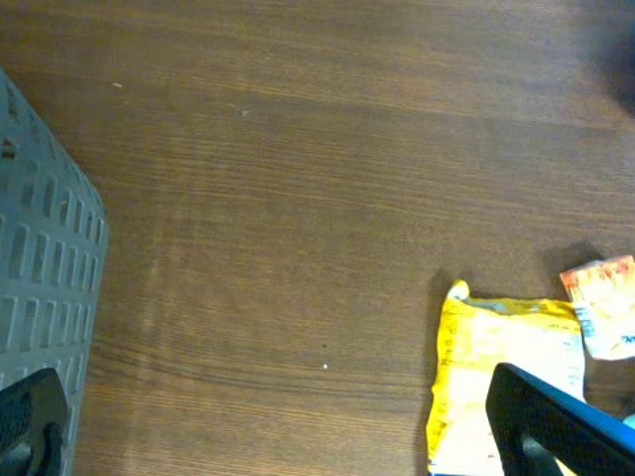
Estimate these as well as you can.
* **nearest to cam (the spot at pixel (21,405)|the spot at pixel (594,217)):** the spot at pixel (21,405)
* **estimated depth of the spot at pixel (57,85):** 39.6 cm
* **the spot at pixel (606,89) depth:** 44.3 cm
* **the spot at pixel (435,257) z-depth:** 39.2 cm
* **distance between the spot at pixel (594,217) and the spot at pixel (606,89):** 13.4 cm
* **the spot at pixel (13,56) depth estimate:** 39.9 cm
* **spatial distance the spot at pixel (65,91) to the spot at pixel (13,56):** 6.9 cm
* **the spot at pixel (435,257) → the spot at pixel (57,85) length:** 39.5 cm
